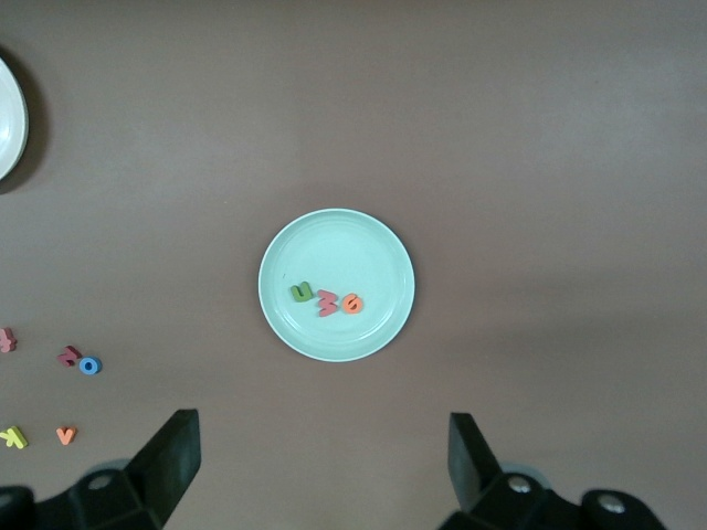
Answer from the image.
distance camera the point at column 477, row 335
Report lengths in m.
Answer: 0.575
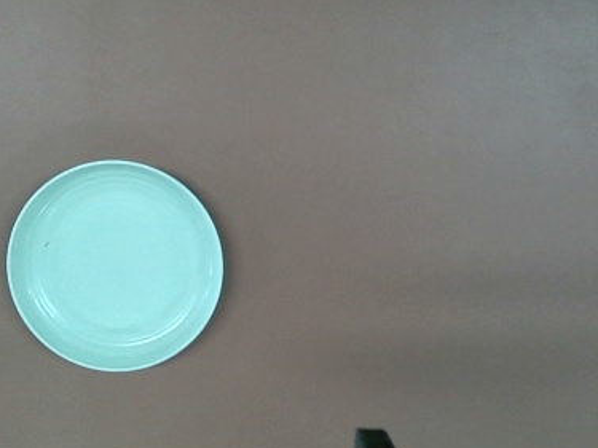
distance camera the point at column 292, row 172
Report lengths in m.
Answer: 0.584
